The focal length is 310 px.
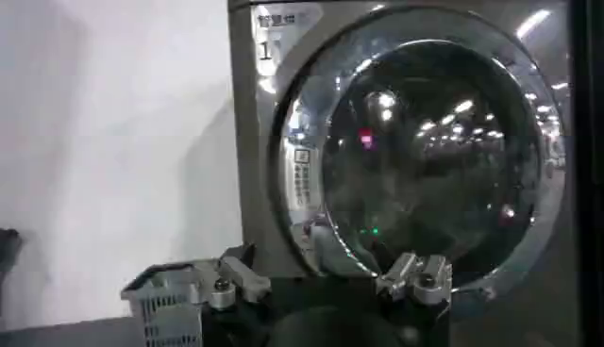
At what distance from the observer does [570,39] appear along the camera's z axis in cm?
53.7

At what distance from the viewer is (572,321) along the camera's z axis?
502 mm

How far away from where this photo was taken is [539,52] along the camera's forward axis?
53.8 centimetres

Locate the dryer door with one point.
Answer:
(425, 142)
